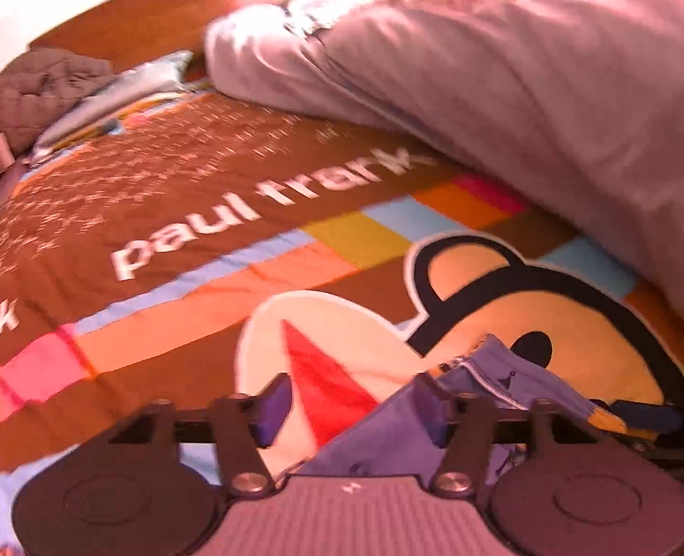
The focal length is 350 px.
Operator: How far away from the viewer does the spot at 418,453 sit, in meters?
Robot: 0.174
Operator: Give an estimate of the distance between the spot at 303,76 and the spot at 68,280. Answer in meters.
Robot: 0.498
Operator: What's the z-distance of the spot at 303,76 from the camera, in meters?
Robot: 0.552
